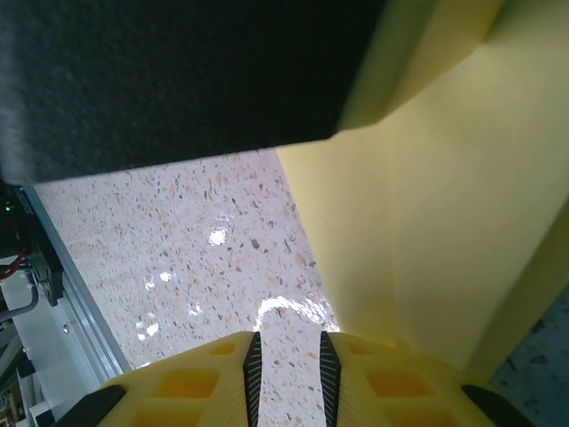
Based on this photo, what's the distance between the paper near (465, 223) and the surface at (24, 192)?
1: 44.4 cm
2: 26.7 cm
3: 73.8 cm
1

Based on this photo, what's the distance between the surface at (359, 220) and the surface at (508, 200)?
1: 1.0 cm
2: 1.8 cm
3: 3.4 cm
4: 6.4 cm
3

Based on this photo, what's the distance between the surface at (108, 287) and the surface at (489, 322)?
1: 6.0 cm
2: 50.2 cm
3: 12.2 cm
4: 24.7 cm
4

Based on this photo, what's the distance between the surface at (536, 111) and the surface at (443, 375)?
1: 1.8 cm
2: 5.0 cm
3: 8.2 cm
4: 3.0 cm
2

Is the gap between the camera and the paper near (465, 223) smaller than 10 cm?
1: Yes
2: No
1

